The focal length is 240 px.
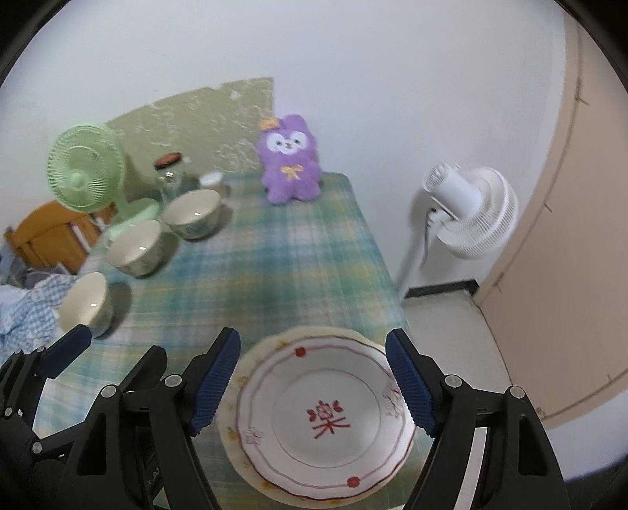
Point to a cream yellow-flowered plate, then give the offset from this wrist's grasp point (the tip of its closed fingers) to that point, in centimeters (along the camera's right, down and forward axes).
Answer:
[232,432], offset (-8.1, 12.6, 6.2)

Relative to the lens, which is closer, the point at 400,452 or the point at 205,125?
the point at 400,452

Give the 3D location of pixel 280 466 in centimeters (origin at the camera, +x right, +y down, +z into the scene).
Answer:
(-3.0, 18.8, 17.2)

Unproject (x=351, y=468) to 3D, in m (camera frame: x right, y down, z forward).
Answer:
(0.038, 0.198, 0.177)

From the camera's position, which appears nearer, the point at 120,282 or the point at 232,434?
the point at 232,434

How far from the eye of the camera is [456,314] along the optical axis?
3.733 ft

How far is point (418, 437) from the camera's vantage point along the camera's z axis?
213 mm

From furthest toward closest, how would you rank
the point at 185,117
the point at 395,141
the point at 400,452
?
the point at 395,141
the point at 185,117
the point at 400,452

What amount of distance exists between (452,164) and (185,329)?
33.06 inches

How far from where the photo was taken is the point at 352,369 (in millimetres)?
246

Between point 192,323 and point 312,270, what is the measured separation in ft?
0.675

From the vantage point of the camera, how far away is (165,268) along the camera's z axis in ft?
1.307

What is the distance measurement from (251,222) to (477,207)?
564 millimetres

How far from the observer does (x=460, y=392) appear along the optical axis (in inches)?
2.48

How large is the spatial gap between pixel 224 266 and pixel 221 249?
0.155 ft

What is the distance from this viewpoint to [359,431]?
0.204 metres

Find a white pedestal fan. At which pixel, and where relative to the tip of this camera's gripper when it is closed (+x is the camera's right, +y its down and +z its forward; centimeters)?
(467, 212), offset (41.0, -18.6, 40.3)

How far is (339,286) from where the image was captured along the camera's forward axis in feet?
1.210

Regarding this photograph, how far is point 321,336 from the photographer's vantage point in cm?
26.1
